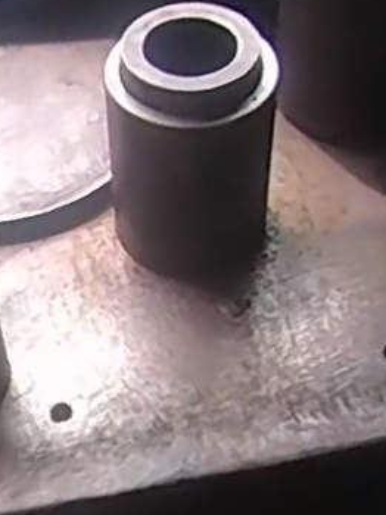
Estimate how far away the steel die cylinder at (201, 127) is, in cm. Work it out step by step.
Edge pixels: (190, 1), (190, 283)
Actual size ≈ 19.4 cm
Size in the image = 283 - 1 = 282 px
Focal length ≈ 990 px
Depth = focal length * actual size / size in the image = 990 * 19.4 / 282 = 68.1 cm
